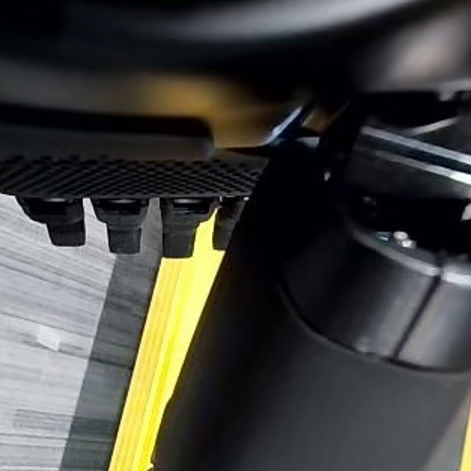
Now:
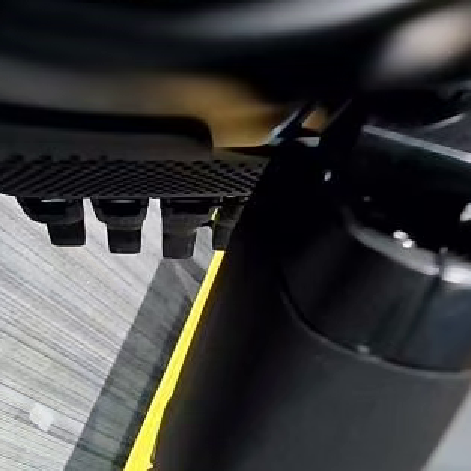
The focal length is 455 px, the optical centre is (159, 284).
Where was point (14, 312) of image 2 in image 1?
out of view
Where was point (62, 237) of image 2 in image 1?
on the gripper
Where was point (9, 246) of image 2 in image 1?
out of view
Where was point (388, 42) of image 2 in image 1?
on the gripper
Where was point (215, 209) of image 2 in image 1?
on the gripper
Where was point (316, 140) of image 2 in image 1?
on the gripper
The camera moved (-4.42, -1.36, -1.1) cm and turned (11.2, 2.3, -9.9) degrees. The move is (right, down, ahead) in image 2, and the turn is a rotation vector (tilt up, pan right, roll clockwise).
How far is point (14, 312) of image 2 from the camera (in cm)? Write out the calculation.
Match in image 1: out of view, so can't triangulate
Depth by eye ≈ 66.9 cm
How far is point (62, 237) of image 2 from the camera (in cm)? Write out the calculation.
Match in image 1: it moves with the camera, so can't triangulate
Depth by eye ≈ 18.8 cm
